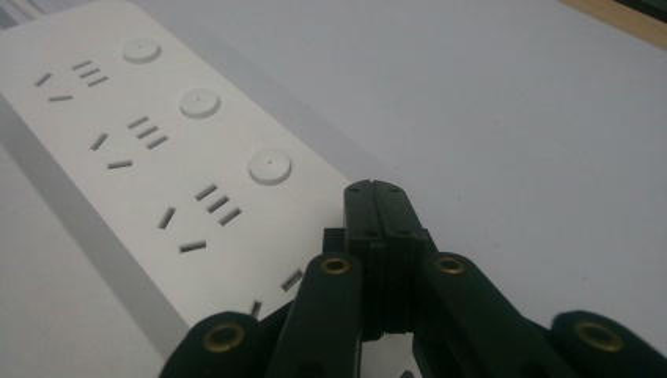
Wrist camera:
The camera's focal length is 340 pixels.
Tell me how wide the round button seen at 269,161 is.
Answer: 0.6 inches.
Give me the depth of the white power strip seen at 192,197.
[A] 2.0 inches
[B] 4.4 inches
Answer: B
